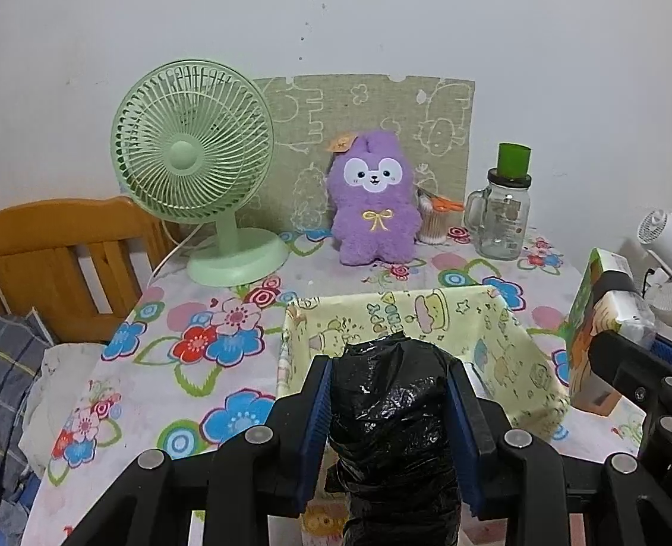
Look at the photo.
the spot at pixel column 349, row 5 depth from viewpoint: 482 mm
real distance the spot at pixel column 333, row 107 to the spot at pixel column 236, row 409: 487 mm
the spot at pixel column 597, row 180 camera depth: 620 mm
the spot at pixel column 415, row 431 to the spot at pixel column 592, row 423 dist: 303 mm
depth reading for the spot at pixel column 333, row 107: 577 mm
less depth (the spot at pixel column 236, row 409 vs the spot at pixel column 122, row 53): The spot at pixel column 236, row 409
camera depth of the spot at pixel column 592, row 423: 272 mm
